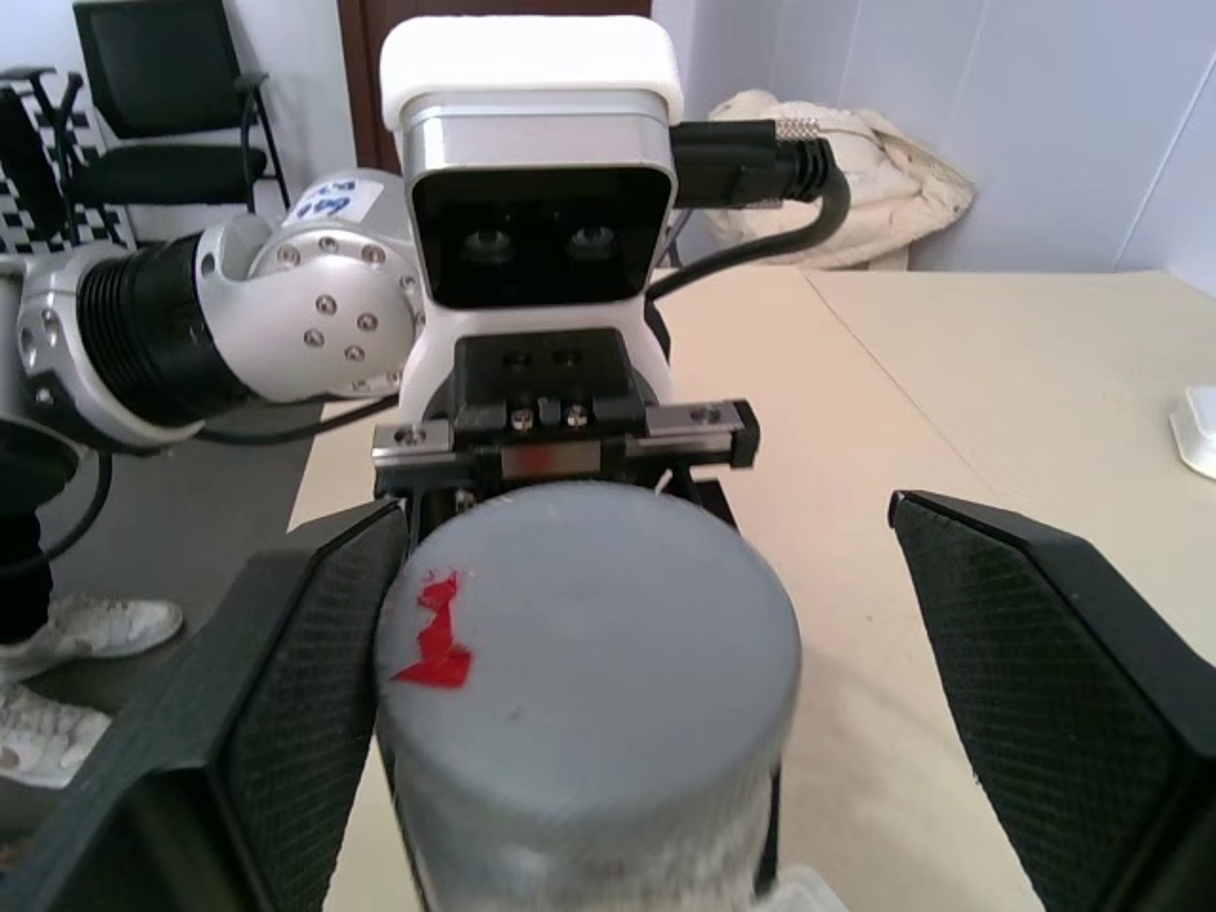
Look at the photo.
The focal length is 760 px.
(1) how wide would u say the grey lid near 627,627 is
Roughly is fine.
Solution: Looks like 2 in.
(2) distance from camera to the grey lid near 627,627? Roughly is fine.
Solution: I'd estimate 3 in.
